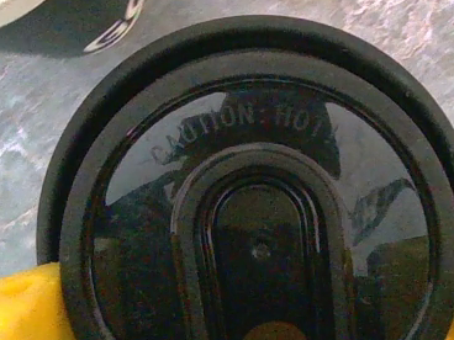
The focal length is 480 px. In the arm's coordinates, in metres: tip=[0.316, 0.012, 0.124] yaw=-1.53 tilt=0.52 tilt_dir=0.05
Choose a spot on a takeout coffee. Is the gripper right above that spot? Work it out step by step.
Takeout coffee: at (259, 223)
Going straight down, the gripper lands at: (266, 289)
Error right in the picture ≈ -0.001 m
Error up in the picture ≈ 0.014 m
Picture right, in the arm's axes = (cos(yaw), sin(yaw)) = (cos(-1.53), sin(-1.53)) = (0.041, -0.999)
Picture up, in the arm's axes = (-sin(yaw), cos(yaw)) = (0.999, 0.041)
Move = error right * picture right + error up * picture up = -0.001 * (0.041, -0.999) + 0.014 * (0.999, 0.041) = (0.014, 0.002) m
Target = tip + move = (0.316, 0.012) + (0.014, 0.002) = (0.330, 0.014) m
Length of the move = sqrt(0.014^2 + 0.002^2) = 0.014 m
Lined up (within 0.02 m)? 0.014 < 0.02, so yes
